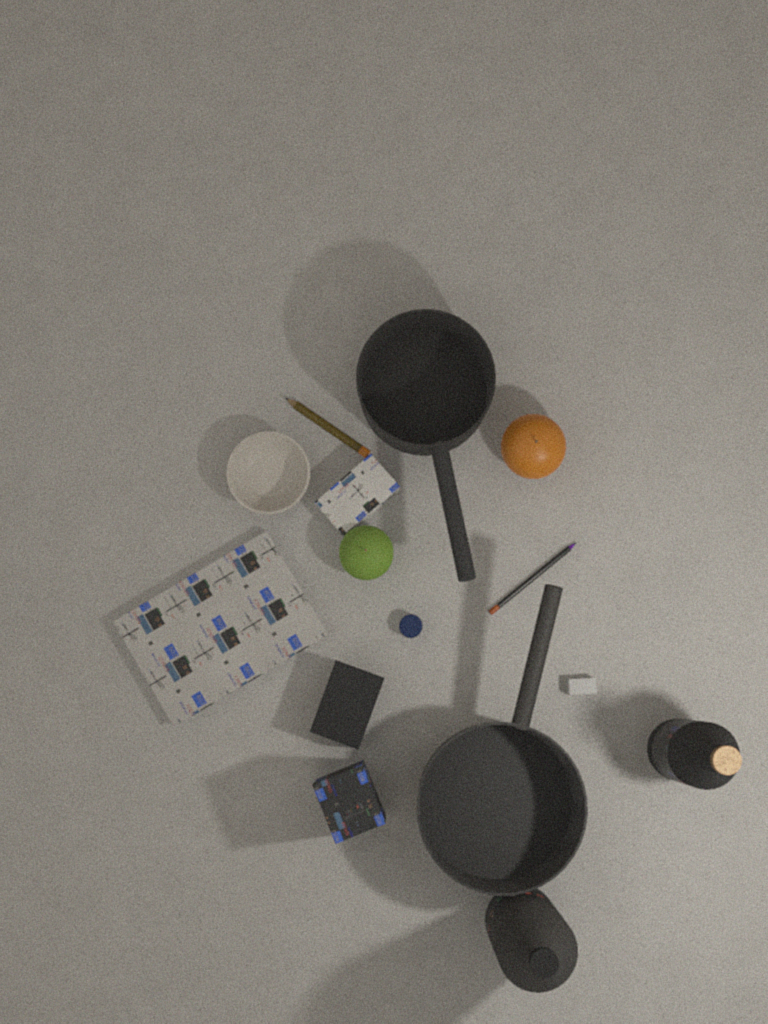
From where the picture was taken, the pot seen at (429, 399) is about 6.8 ft away.
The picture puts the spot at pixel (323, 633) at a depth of 6.6 ft.
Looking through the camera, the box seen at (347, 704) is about 6.5 ft away.
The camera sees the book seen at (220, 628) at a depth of 6.6 ft.
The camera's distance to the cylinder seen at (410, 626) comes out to 6.6 ft.
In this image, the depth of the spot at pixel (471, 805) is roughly 6.6 ft.
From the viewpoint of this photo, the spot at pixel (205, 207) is 6.9 ft away.
